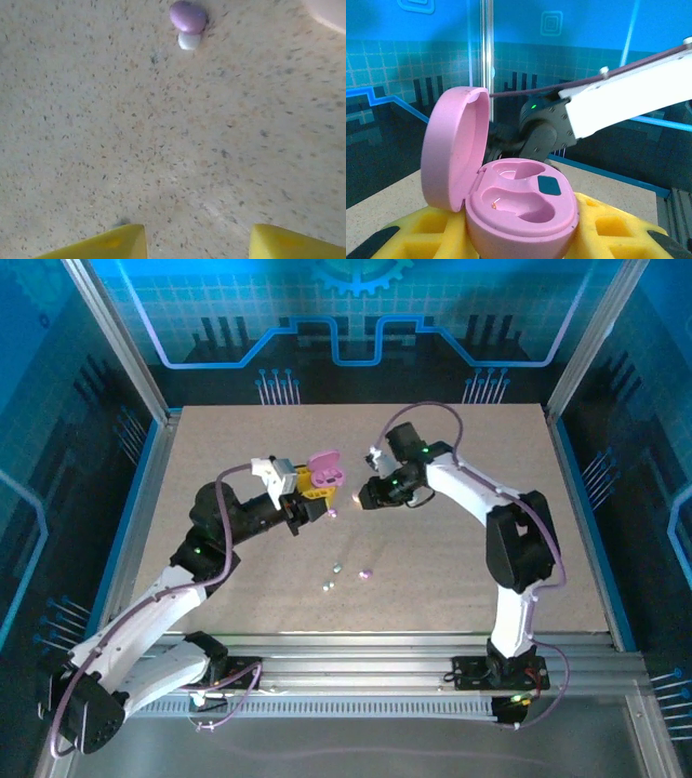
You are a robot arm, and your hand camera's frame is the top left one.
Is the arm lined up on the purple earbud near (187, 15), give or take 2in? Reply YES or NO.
YES.
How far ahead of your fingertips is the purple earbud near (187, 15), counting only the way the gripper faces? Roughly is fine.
~12cm.
